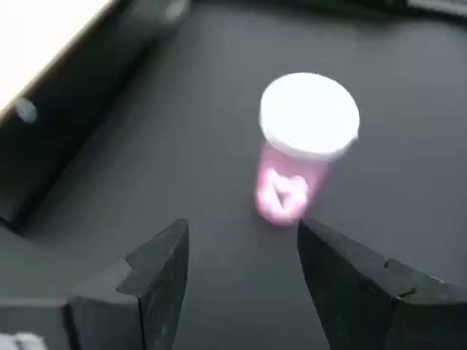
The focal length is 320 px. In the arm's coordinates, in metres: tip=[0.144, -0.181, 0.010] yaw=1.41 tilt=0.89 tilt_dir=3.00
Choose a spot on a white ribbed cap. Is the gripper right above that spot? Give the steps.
White ribbed cap: pixel (309, 108)
Spot straight below the gripper: (240, 246)
Offset right in the picture ≈ 0.018 m
Offset up in the picture ≈ 0.021 m
Picture right, in the arm's axes = (cos(yaw), sin(yaw)) = (cos(1.41), sin(1.41)) = (0.160, 0.987)
Picture up, in the arm's axes = (-sin(yaw), cos(yaw)) = (-0.987, 0.160)
Move = offset right × picture right + offset up × picture up = 0.018 × (0.160, 0.987) + 0.021 × (-0.987, 0.160) = (-0.018, 0.021) m
Target = tip + move = (0.144, -0.181) + (-0.018, 0.021) = (0.126, -0.160) m
Length of the move = √((-0.018)² + 0.021²) = 0.028 m
Lined up (within 0.02 m)? 0.028 ≥ 0.02, so no
